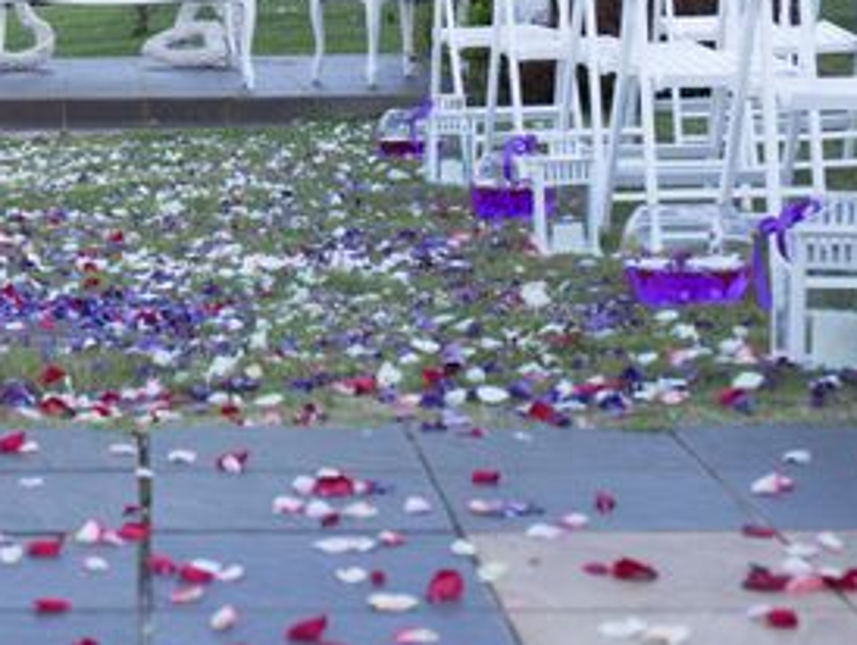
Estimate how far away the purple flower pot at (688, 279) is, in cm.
443.8
